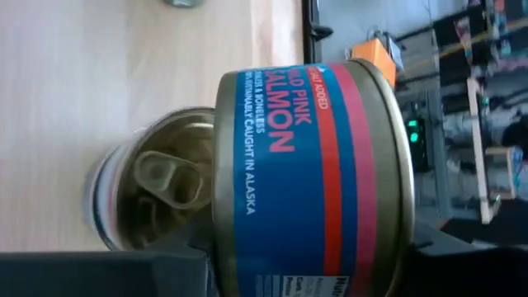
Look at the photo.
Prompt: How far is the tin at (314, 198) from where the fingertips are? Answer in inches.
Response: around 1.8 inches

